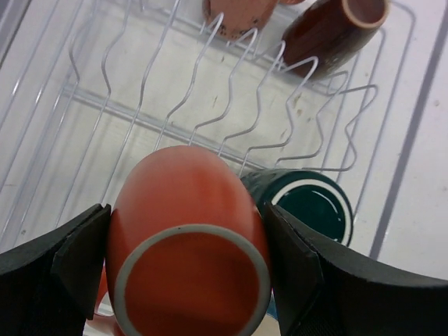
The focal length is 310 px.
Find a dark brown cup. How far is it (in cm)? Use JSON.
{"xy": [341, 23], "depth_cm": 24.0}
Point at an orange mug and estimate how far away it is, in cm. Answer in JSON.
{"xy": [186, 280], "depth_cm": 10.7}
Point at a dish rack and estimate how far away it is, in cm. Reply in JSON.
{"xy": [124, 76], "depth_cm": 31.4}
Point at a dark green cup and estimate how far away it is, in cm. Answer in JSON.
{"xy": [308, 194], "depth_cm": 22.6}
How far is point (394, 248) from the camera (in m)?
0.351
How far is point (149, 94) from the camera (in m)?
0.318
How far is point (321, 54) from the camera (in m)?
0.273
